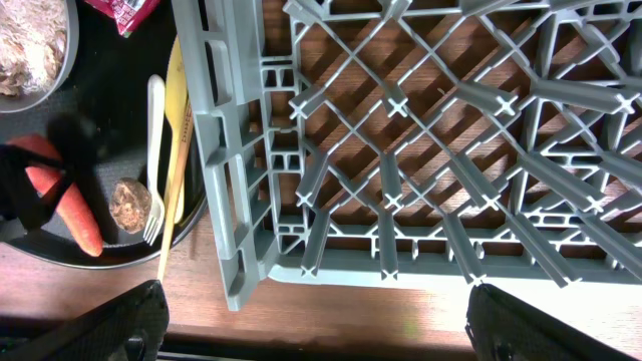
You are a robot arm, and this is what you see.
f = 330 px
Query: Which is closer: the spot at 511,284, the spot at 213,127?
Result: The spot at 213,127.
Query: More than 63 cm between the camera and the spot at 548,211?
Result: No.
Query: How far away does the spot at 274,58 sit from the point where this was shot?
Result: 23.9 cm.
